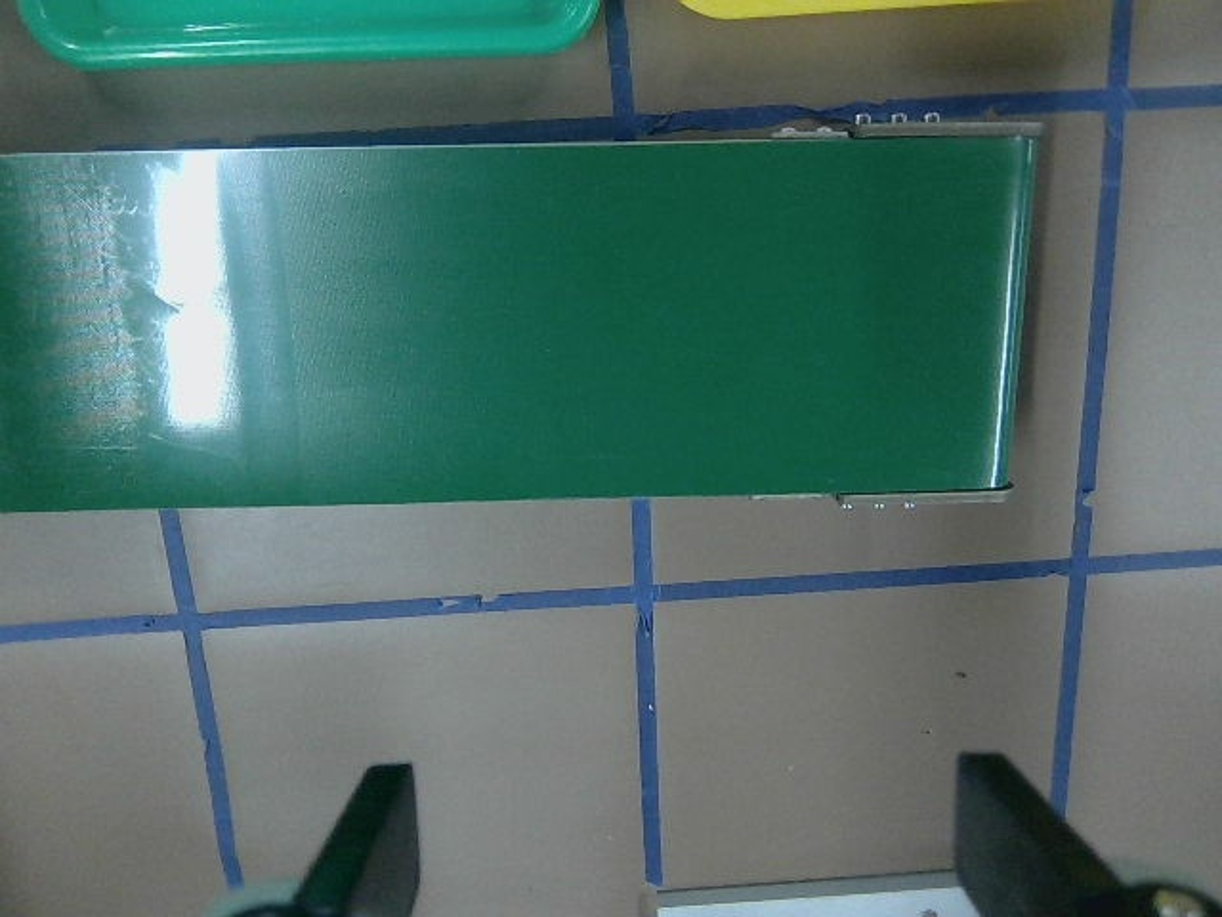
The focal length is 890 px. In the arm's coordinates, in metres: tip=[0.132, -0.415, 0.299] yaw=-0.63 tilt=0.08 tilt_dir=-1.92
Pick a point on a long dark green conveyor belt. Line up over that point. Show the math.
Long dark green conveyor belt: pixel (728, 316)
Spot straight below the gripper: (631, 493)
Gap right in the picture ≈ 0.043 m
Gap up in the picture ≈ 0.076 m
Picture right, in the arm's axes = (cos(yaw), sin(yaw)) = (cos(-0.63), sin(-0.63)) = (0.808, -0.589)
Picture up, in the arm's axes = (-sin(yaw), cos(yaw)) = (0.589, 0.808)
Move = gap right * picture right + gap up * picture up = 0.043 * (0.808, -0.589) + 0.076 * (0.589, 0.808) = (0.080, 0.036) m
Goal = tip + move = (0.132, -0.415) + (0.080, 0.036) = (0.212, -0.379) m
Length of the move = sqrt(0.080^2 + 0.036^2) = 0.088 m
Lined up before the move (within 0.02 m)? 0.088 >= 0.02, so no
